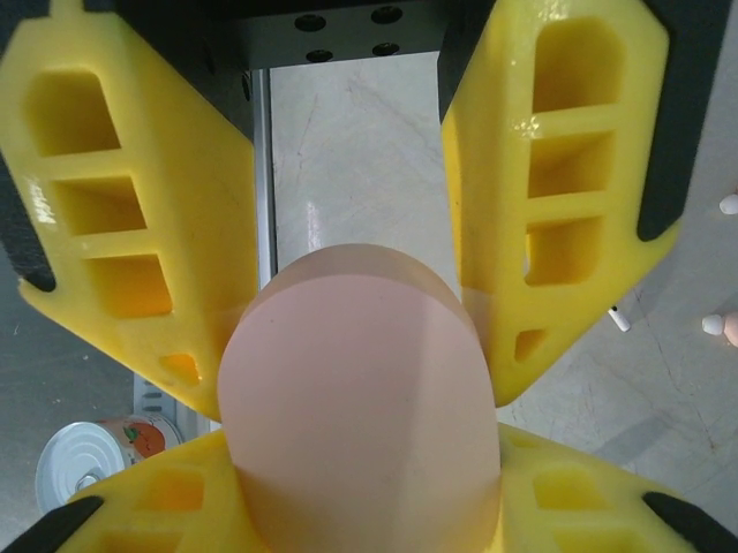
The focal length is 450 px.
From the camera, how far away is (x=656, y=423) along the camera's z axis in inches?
11.07

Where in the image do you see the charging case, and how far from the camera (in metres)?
[360, 403], 0.062 metres

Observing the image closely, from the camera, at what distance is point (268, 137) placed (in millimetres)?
385

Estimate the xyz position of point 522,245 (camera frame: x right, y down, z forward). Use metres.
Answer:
(0.022, -0.004, 0.062)

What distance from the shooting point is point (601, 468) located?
69 millimetres

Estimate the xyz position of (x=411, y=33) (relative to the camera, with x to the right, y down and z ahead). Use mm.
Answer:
(10, -50, 92)

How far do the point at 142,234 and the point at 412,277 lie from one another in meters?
0.037

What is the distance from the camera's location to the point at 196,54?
0.240 ft

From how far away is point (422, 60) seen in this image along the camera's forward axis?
0.359 meters

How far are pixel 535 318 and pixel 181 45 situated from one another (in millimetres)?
66

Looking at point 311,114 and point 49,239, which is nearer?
point 49,239

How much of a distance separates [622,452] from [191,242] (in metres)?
0.310

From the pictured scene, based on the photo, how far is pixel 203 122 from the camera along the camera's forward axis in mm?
74

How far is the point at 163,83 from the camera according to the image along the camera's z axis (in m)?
0.061

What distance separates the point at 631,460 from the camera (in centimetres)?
28.1

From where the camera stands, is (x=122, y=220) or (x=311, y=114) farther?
(x=311, y=114)

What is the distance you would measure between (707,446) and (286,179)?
0.344 meters

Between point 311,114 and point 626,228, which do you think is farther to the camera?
point 311,114
